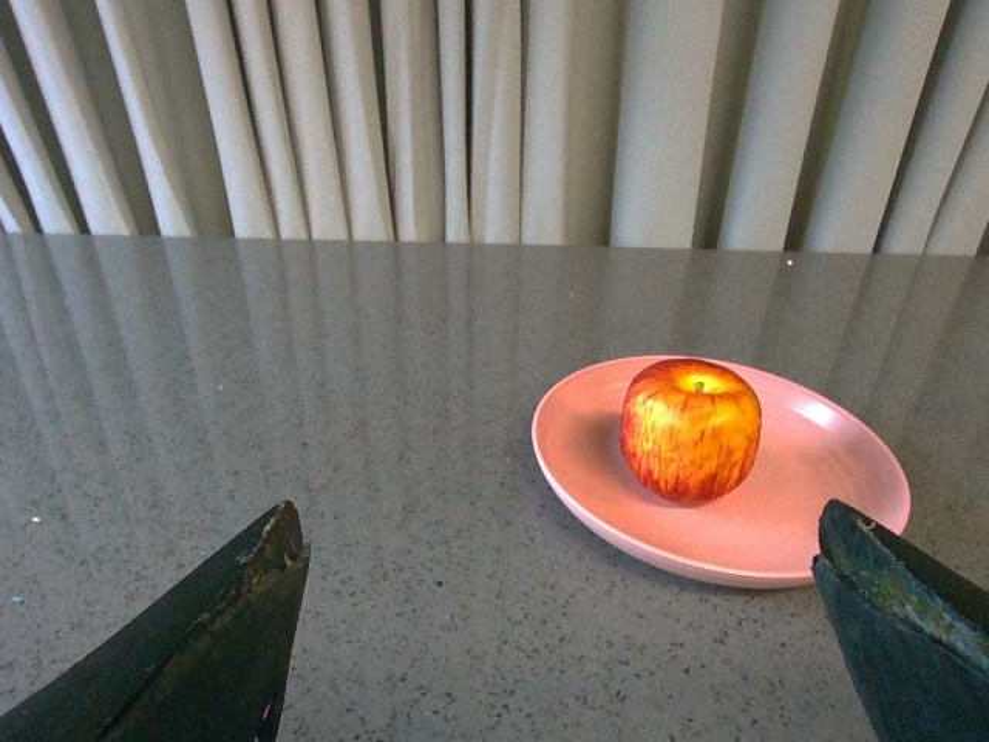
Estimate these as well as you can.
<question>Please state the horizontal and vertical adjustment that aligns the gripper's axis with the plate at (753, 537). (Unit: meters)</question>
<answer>right by 0.122 meters and down by 0.154 meters</answer>
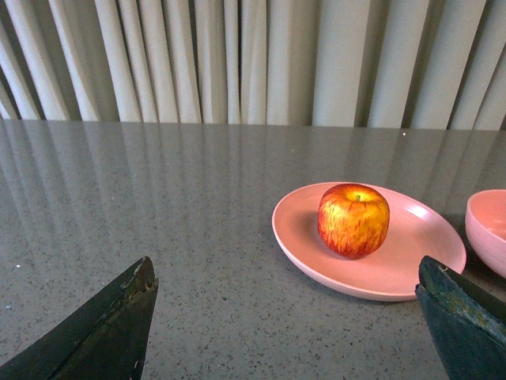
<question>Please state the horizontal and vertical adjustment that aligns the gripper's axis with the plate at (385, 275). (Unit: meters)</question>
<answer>right by 0.121 meters and down by 0.153 meters</answer>
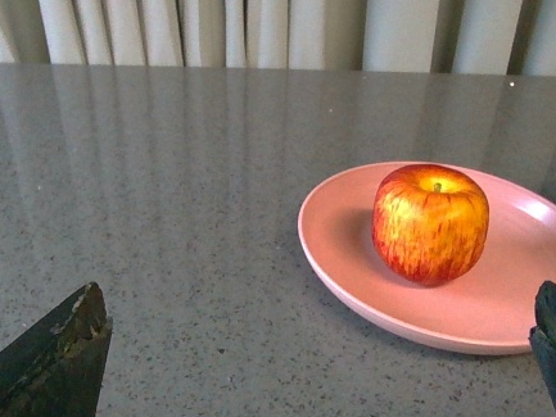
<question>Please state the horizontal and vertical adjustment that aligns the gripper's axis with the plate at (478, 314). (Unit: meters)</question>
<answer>right by 0.119 meters and down by 0.153 meters</answer>
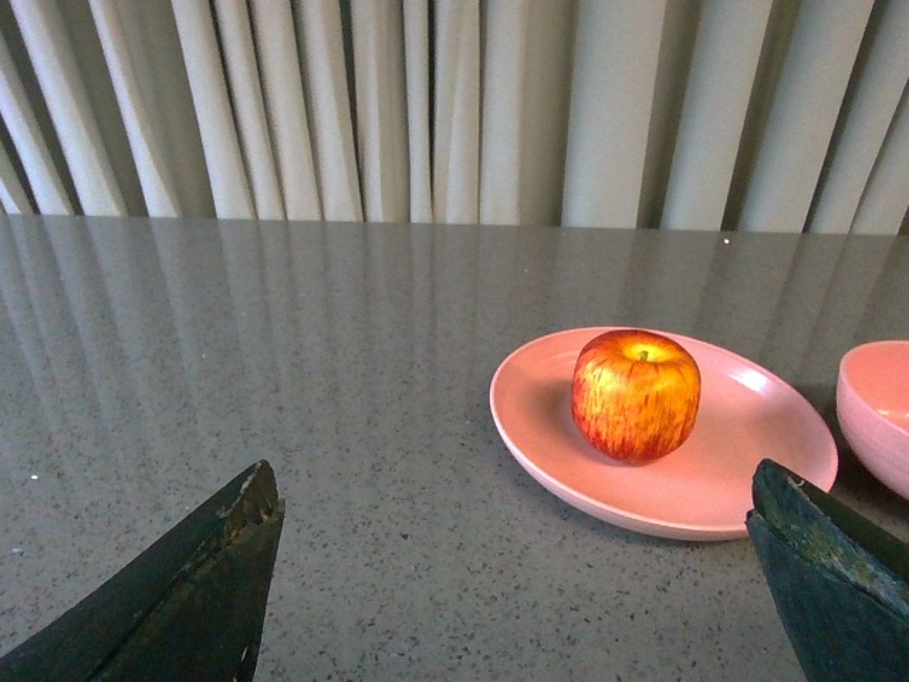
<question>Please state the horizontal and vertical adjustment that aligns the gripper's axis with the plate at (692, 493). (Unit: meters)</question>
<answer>right by 0.122 meters and down by 0.153 meters</answer>
